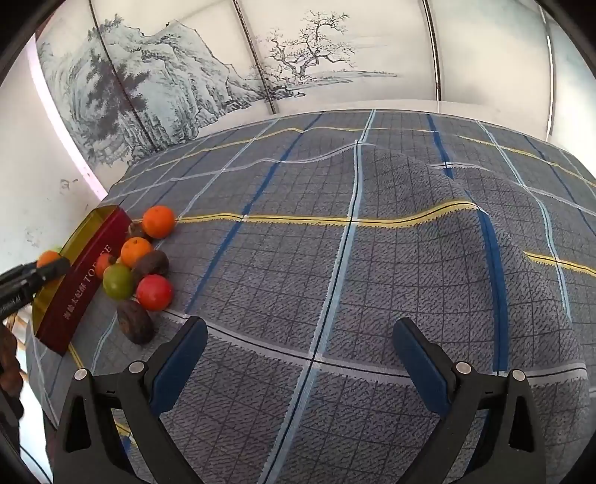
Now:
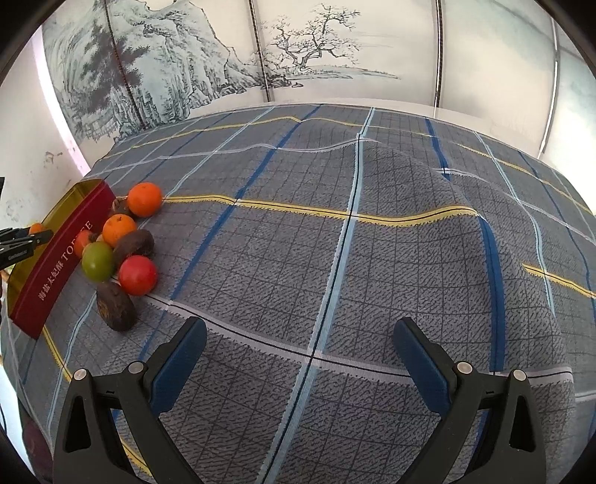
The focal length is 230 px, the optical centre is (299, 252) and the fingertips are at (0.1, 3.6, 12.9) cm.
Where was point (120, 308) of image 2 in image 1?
[139, 323]
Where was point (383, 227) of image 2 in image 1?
[383, 229]
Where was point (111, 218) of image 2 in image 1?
[128, 241]
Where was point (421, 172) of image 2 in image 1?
[419, 171]
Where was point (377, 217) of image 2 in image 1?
[377, 220]
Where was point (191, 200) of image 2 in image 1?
[202, 219]
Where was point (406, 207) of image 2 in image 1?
[405, 208]
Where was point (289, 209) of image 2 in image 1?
[292, 220]
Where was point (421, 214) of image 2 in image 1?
[420, 213]
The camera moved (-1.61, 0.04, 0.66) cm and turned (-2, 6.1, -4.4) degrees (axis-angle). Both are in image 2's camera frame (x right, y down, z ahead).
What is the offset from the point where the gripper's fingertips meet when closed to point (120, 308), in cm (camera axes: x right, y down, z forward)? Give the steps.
Same point in image 1: (139, 323)
Lens distortion: too large to triangulate
Depth by eye ≈ 11.6 cm
Right of the camera ≈ -11.9 cm
Down from the camera ≈ 3.8 cm
From the fingertips = (right, down, depth) - fingertips = (-11.9, 3.8, 11.6) - (0.1, 3.6, 12.9) = (-12.0, 0.2, -1.3) cm
Between the fingers? no
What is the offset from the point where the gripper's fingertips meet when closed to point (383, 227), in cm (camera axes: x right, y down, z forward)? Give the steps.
Same point in image 1: (383, 229)
Lens distortion: small
Without the rotation = (383, 229) rotated by (2, -6.1, 4.4) degrees = (358, 227)
Parallax in x = 358 - 383 = -25 px
Pixels from centre = 358 - 299 = 59 px
Depth = (focal length * move right - pixels from centre * move ahead) / parallax = (230 * (-1.61) - 59 * 0.66) / (-25) = (-370.3 - 38.94) / (-25) = -409.24 / (-25) = 16.4 cm
Right of the camera ≈ 6.4 cm
Down from the camera ≈ -1.9 cm
From the fingertips = (right, down, depth) - fingertips = (6.4, -1.9, 16.4) - (0.1, 3.6, 12.9) = (6.3, -5.5, 3.5) cm
Between the fingers? no
